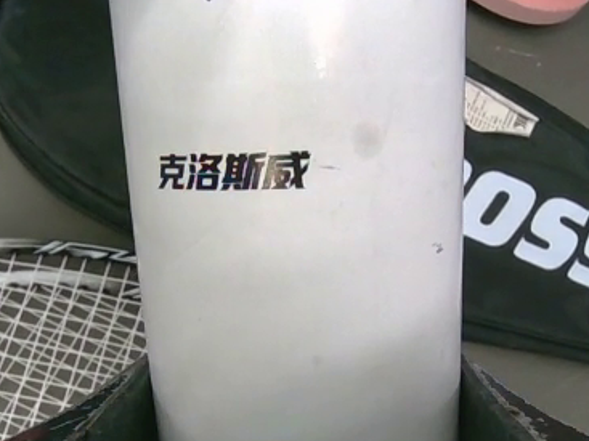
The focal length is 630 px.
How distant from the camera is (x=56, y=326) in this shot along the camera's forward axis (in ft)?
0.97

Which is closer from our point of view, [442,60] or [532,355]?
[442,60]

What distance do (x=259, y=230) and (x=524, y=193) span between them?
0.35m

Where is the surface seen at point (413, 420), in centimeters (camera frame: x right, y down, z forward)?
(2.1, 3.5, 10.6)

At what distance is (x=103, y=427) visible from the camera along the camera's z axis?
0.10 metres

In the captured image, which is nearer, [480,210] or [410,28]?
[410,28]

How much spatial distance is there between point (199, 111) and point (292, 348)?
0.04m

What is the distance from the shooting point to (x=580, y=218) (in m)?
0.42

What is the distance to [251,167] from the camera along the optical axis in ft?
0.31

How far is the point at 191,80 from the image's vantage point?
0.318ft

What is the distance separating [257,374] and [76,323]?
0.22 meters

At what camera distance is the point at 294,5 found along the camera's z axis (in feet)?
0.30

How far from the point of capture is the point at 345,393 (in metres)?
0.10

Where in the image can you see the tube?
(297,222)

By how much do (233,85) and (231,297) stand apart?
0.105 feet

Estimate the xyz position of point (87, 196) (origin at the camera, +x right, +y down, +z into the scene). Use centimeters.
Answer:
(-10.3, -1.1, 32.2)

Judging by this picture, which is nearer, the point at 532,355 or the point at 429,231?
the point at 429,231

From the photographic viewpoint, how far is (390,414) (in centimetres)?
10.3
